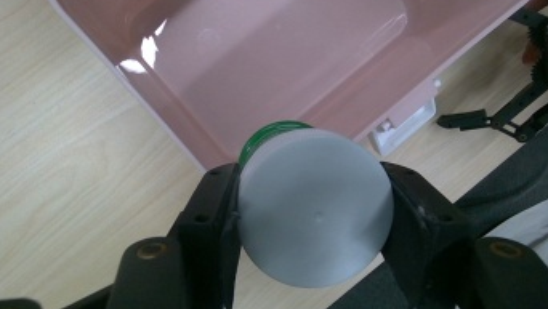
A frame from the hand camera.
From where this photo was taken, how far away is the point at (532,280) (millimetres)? About 59 millimetres
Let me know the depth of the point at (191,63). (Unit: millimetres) About 281 millimetres
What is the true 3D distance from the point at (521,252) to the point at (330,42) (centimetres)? About 26.0 centimetres
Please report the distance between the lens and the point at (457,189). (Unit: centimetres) About 35.0 centimetres
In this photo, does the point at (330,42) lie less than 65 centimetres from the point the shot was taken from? Yes
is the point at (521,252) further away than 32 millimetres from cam Yes
